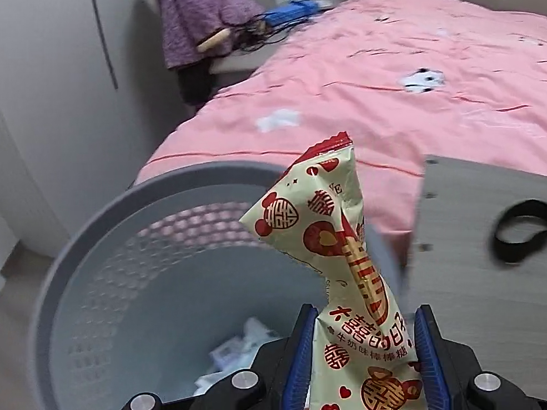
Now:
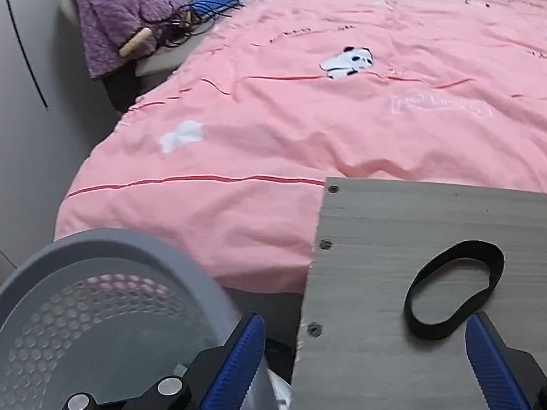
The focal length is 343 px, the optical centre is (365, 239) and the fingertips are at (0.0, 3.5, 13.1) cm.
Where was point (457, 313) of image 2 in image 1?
[527, 243]
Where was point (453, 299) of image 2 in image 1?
[527, 232]
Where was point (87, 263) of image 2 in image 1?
[199, 192]
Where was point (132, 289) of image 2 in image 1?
[235, 223]
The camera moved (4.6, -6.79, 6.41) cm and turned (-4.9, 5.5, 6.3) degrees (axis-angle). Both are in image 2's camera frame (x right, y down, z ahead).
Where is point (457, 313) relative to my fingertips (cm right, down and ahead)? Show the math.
In image 1: (527, 243)
Lens distortion: significant, but it mostly cancels in the depth
Corrected for the turn = (527, 243) rotated by (4.9, -5.5, -6.3) degrees = (487, 199)
Parallax in y = 199 - 313 = -114 px
Pixels from centre = 199 - 239 = -40 px
Depth = (focal length × move down - pixels from centre × move ahead) / parallax = (343 × (-6.79) - (-40) × 6.41) / (-114) = (-2328.97 - (-256.4)) / (-114) = -2072.57 / (-114) = 18.2 cm
Right of the camera ≈ 5.1 cm
Down from the camera ≈ 4.1 cm
Offset = (right, down, depth) - fingertips = (5.1, 4.1, 18.2) - (0.0, 3.5, 13.1) = (5.1, 0.6, 5.1) cm
Between the fingers? no
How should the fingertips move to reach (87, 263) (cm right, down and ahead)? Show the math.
In image 1: (199, 192)
Lens distortion: too large to triangulate
Depth by eye ≈ 19.1 cm
Right of the camera ≈ -20.5 cm
Down from the camera ≈ 1.8 cm
Offset = (right, down, depth) - fingertips = (-20.5, 1.8, 19.1) - (0.0, 3.5, 13.1) = (-20.5, -1.7, 6.0) cm
Between the fingers? no
